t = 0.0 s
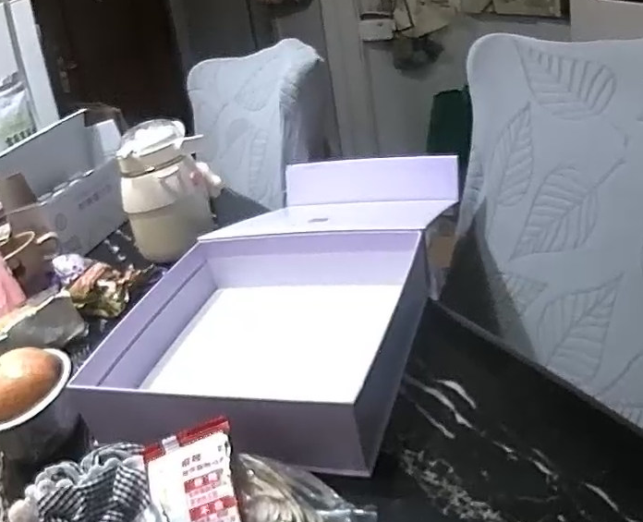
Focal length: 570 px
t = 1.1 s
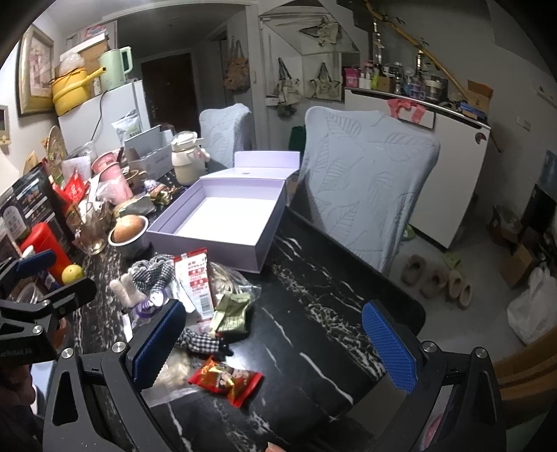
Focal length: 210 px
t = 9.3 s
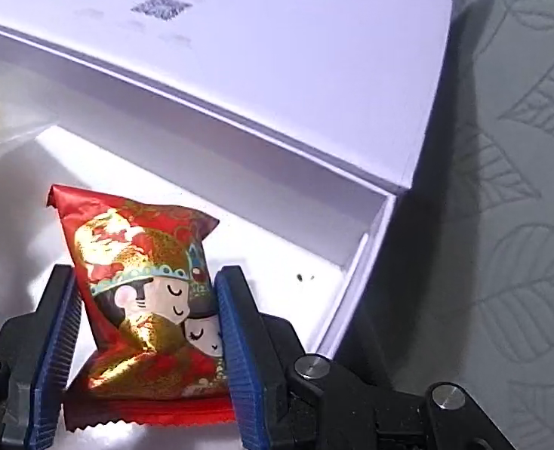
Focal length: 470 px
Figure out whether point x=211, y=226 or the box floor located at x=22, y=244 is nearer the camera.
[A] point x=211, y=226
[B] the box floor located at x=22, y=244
[A] point x=211, y=226
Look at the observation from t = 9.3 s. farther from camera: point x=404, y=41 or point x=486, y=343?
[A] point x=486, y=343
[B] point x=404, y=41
[A] point x=486, y=343
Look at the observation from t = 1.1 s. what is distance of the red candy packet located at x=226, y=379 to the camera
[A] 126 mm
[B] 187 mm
[B] 187 mm
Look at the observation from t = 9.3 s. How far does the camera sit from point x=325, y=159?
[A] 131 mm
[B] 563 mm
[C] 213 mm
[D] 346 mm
[A] 131 mm
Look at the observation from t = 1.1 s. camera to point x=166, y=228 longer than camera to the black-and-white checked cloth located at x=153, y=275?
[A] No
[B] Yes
[B] Yes
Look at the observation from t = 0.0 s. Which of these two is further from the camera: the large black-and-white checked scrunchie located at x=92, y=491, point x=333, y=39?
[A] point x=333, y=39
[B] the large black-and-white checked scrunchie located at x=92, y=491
[A] point x=333, y=39
